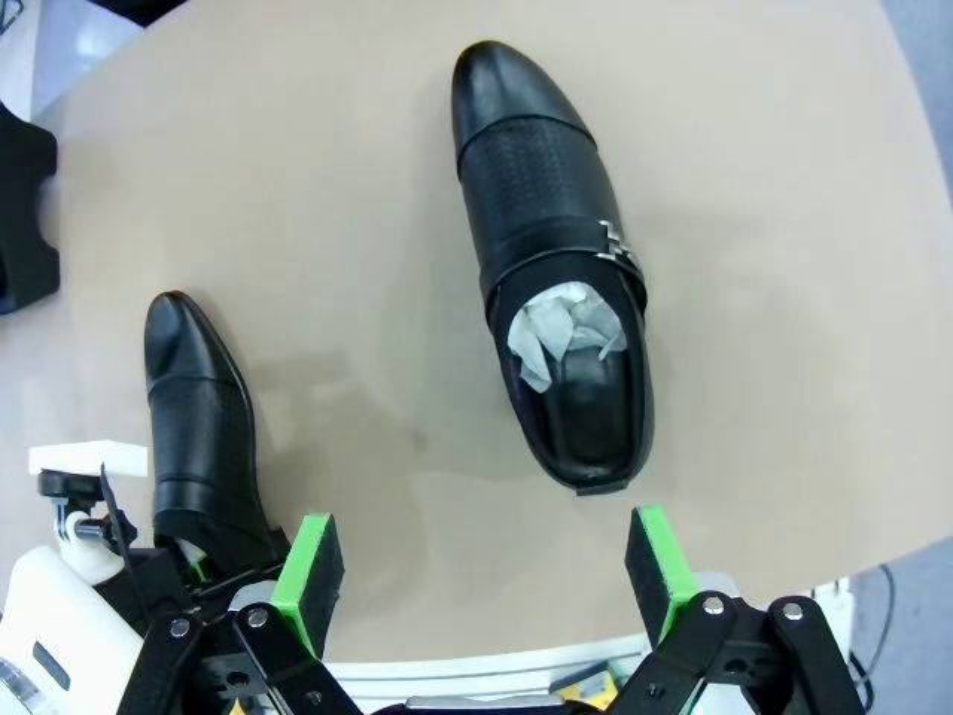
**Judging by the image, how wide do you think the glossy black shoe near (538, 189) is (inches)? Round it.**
Around 3 inches across.

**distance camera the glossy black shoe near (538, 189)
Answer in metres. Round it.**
I'd say 0.27 metres.

